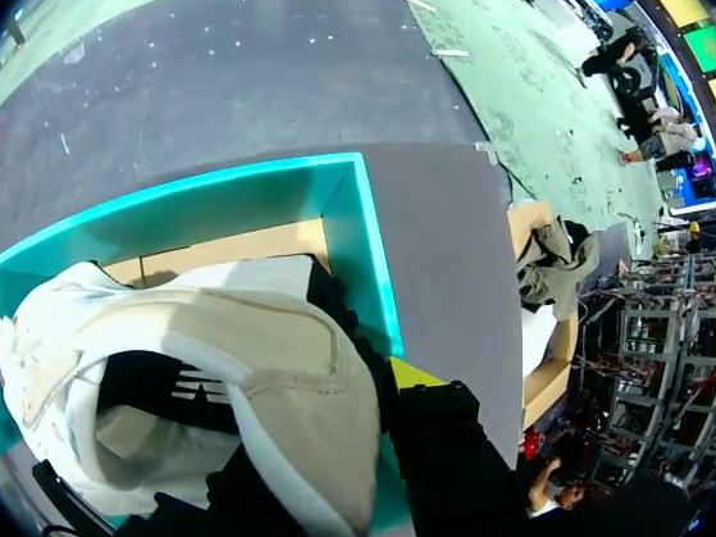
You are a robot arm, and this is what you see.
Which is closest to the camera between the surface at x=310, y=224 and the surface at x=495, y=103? surface at x=310, y=224
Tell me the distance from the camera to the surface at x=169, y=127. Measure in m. 0.90
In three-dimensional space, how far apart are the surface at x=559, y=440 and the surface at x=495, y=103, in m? 2.63
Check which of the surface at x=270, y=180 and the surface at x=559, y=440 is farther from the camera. surface at x=559, y=440
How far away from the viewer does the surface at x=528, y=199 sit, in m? 1.45
